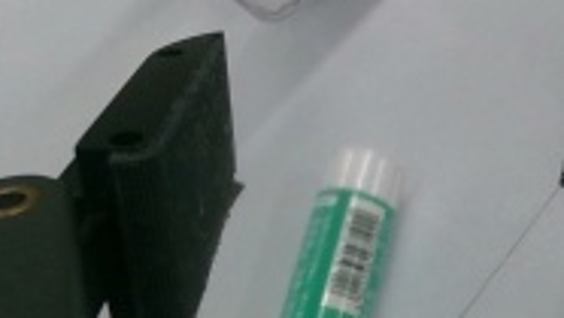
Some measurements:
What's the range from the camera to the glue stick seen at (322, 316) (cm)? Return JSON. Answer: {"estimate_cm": 17.5}
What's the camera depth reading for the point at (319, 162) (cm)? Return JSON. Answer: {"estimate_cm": 22.2}
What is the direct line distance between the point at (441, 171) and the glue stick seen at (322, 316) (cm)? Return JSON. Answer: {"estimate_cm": 7.1}
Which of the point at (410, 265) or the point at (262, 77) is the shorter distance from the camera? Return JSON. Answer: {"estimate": "point at (410, 265)"}
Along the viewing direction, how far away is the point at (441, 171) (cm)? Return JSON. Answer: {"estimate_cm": 21.7}
